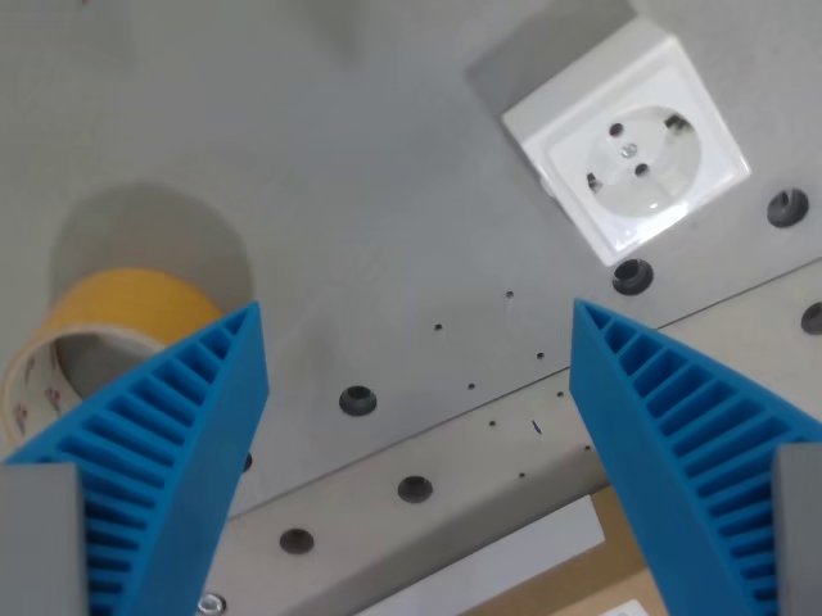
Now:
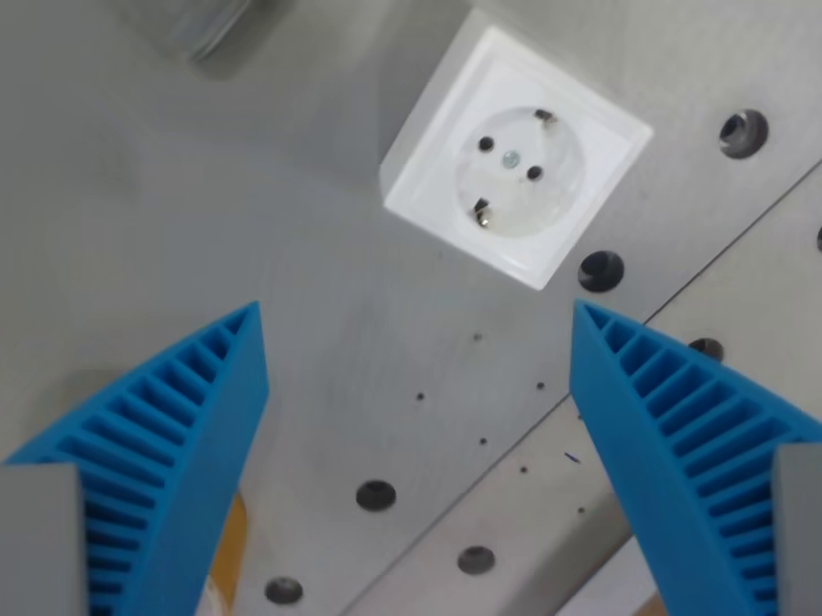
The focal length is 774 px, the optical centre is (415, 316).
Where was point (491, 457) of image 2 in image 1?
[469, 404]
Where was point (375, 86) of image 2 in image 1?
[531, 44]
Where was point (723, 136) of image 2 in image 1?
[770, 203]
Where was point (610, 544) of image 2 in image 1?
[532, 513]
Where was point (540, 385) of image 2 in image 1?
[540, 355]
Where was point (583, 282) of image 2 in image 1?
[613, 281]
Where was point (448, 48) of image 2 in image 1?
[604, 39]
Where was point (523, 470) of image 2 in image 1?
[491, 423]
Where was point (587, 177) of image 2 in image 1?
[691, 188]
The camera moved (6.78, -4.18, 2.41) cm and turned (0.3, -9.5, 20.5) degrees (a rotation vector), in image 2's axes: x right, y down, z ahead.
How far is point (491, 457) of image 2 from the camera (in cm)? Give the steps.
Same point in image 1: (469, 404)
Lens distortion: small
Without the rotation = (469, 404) rotated by (-0.3, 9.5, -20.5) degrees = (627, 362)
Parallax in x = 627 - 491 = 136 px
Pixels from centre = 627 - 415 = 212 px
Depth = (focal length * move right - pixels from centre * move ahead) / parallax = (774 * 6.78 - 212 * 2.41) / 136 = (5247.72 - 510.92) / 136 = 4736.8 / 136 = 34.8 cm
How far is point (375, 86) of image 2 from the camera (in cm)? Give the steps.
Same point in image 1: (531, 44)
Lens distortion: small
Without the rotation = (531, 44) rotated by (-0.3, 9.5, -20.5) degrees = (557, -6)
Parallax in x = 557 - 375 = 182 px
Pixels from centre = 557 - 415 = 142 px
Depth = (focal length * move right - pixels from centre * move ahead) / parallax = (774 * 6.78 - 142 * 2.41) / 182 = (5247.72 - 342.22) / 182 = 4905.5 / 182 = 27.0 cm
